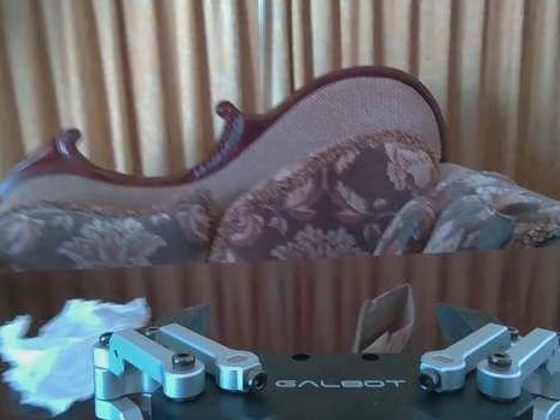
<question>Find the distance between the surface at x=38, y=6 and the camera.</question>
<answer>2.09 m</answer>
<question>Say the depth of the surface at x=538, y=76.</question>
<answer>2.23 m</answer>
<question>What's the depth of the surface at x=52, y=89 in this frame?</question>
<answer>2.19 m</answer>
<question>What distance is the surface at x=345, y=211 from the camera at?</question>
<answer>1.47 m</answer>
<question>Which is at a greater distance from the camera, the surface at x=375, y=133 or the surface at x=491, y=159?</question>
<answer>the surface at x=491, y=159</answer>
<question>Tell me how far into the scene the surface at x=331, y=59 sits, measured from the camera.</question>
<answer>2.21 m</answer>
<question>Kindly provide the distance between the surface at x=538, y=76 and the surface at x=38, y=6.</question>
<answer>2.34 m</answer>
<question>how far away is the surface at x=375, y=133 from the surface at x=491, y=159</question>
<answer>1.09 m</answer>
